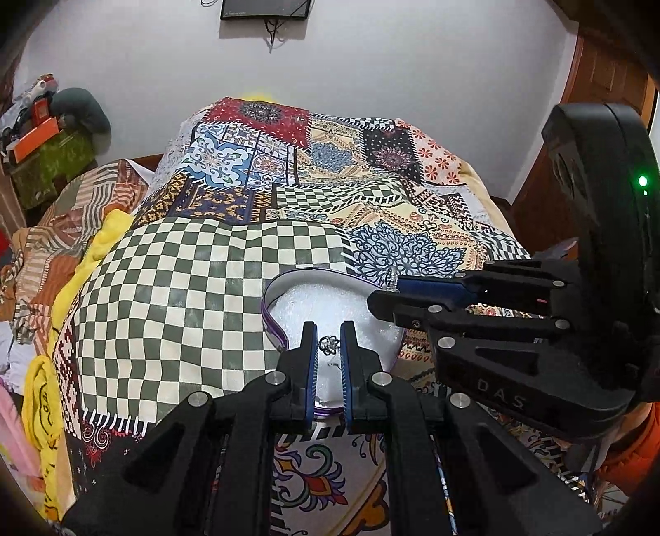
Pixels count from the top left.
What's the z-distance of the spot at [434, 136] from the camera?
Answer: 135.2 centimeters
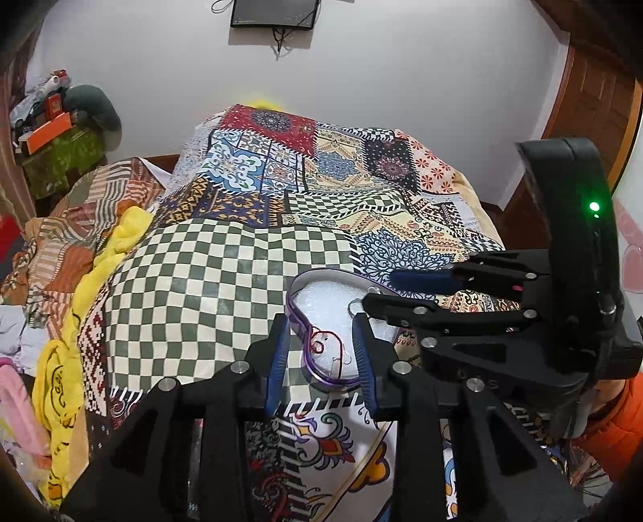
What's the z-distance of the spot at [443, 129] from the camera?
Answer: 131.0 centimeters
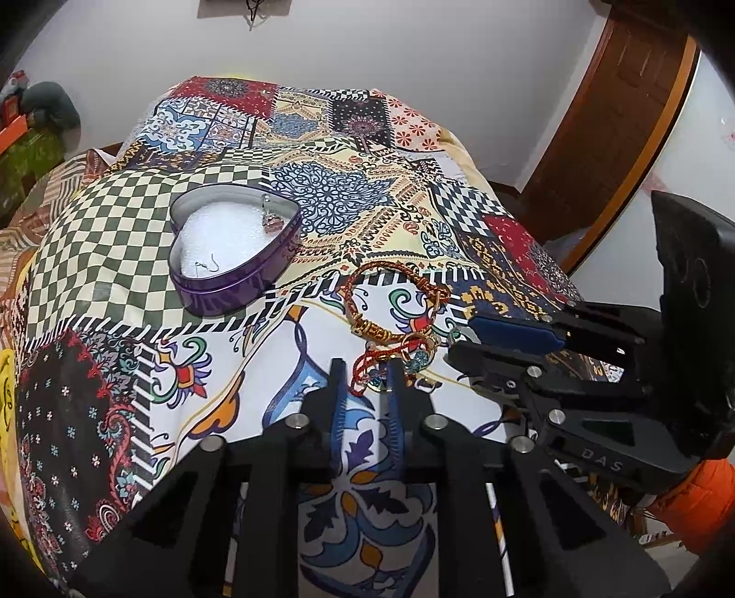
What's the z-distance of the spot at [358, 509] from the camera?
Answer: 8.2 centimeters
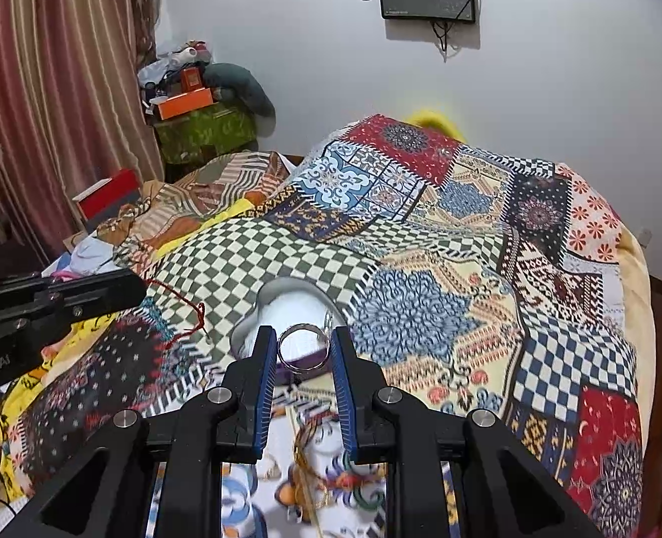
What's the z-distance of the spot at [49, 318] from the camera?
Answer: 8.5 centimeters
